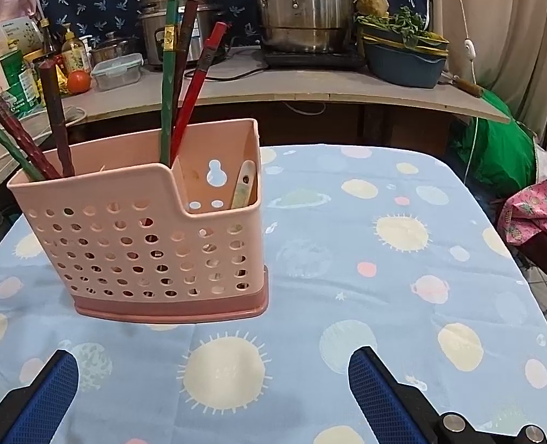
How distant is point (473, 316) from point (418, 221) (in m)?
0.137

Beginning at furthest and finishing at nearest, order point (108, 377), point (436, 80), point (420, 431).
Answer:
point (436, 80), point (108, 377), point (420, 431)

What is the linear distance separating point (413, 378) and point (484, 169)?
868mm

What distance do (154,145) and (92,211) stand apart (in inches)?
2.79

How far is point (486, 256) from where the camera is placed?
323 mm

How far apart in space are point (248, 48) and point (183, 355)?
1153mm

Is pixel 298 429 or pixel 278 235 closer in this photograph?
pixel 298 429

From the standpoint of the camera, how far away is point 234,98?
2.162 ft

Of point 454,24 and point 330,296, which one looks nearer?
point 330,296

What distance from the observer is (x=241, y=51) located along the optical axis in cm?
108.0

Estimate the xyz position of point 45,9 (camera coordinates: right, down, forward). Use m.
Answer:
(-0.830, -0.893, 0.898)

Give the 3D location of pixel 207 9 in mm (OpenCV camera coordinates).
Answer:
(-158, -619, 813)

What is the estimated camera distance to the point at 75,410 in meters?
0.195

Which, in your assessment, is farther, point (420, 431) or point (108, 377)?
point (108, 377)

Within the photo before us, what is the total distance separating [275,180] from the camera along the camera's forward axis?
1.440 ft

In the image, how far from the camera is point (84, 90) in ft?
2.720

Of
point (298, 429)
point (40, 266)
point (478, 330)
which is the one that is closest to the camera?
point (298, 429)

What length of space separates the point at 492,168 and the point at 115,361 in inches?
40.35

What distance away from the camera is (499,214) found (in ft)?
2.962

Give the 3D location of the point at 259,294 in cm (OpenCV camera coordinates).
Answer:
(-1.1, 5.8, 26.8)

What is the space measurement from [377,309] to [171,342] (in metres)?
0.176

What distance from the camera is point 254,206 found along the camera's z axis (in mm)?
214

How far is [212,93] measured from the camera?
2.199ft
